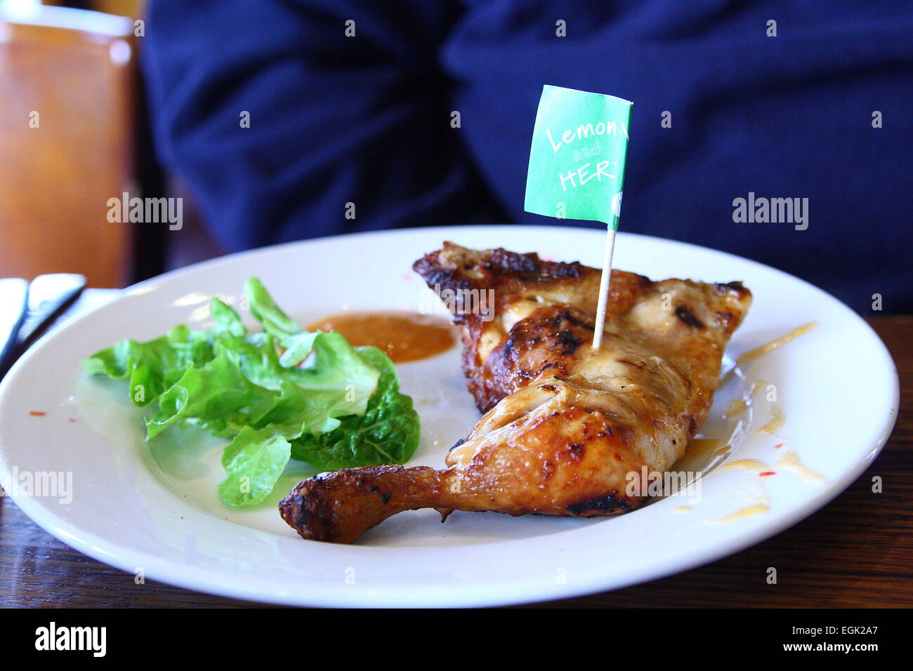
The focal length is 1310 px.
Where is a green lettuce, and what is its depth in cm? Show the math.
Pixel: (268, 395)
Edges: (85, 360), (416, 428)
Apparent size = sqrt((416 - 85)**2 + (428 - 360)**2) = 338 px
Physical size ~ 10.7 cm
Depth = focal length * physical size / apparent size = 1310 * 10.7 / 338 = 41.5 cm
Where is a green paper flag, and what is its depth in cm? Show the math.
Pixel: (578, 155)
Edges: (572, 217), (583, 91)
Apparent size = sqrt((583 - 572)**2 + (217 - 91)**2) = 126 px
Physical size ~ 3.8 cm
Depth = focal length * physical size / apparent size = 1310 * 3.8 / 126 = 39.5 cm
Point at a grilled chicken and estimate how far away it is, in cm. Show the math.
Pixel: (550, 396)
Edges: (294, 528), (747, 290)
Apparent size = sqrt((747 - 294)**2 + (528 - 290)**2) = 512 px
Physical size ~ 14.4 cm
Depth = focal length * physical size / apparent size = 1310 * 14.4 / 512 = 36.8 cm
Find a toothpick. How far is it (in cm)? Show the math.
Pixel: (605, 287)
Edges: (596, 349), (616, 218)
Apparent size = sqrt((616 - 596)**2 + (349 - 218)**2) = 133 px
Physical size ~ 4.0 cm
Depth = focal length * physical size / apparent size = 1310 * 4.0 / 133 = 39.4 cm
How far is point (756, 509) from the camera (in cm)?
32.8
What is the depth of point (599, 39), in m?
0.54
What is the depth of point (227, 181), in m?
0.64
